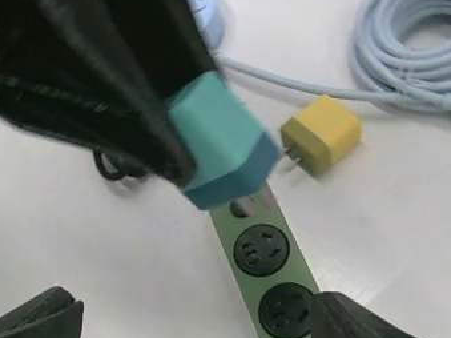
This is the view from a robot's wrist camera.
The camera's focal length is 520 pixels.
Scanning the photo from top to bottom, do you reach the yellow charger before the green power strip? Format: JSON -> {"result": "yes"}
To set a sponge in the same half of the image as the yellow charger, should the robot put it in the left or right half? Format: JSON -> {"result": "right"}
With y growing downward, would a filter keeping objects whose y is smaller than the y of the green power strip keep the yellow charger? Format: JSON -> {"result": "yes"}
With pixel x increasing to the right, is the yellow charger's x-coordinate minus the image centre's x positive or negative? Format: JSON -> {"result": "positive"}
